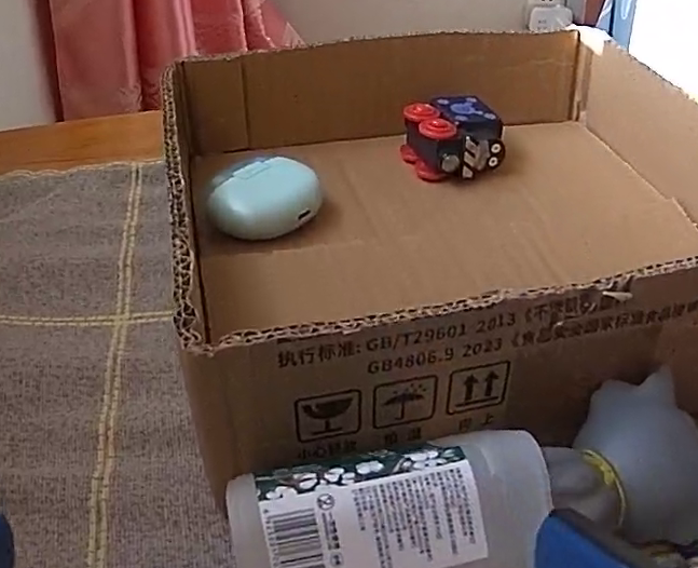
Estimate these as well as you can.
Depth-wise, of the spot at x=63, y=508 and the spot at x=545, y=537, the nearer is the spot at x=545, y=537.
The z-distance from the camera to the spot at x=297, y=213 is 37.0 centimetres.
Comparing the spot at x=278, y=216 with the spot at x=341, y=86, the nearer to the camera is the spot at x=278, y=216.
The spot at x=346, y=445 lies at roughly 25.5 centimetres from the camera.
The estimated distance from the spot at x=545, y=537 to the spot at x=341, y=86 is 35.6 centimetres.
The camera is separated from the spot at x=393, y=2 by 150.2 centimetres.
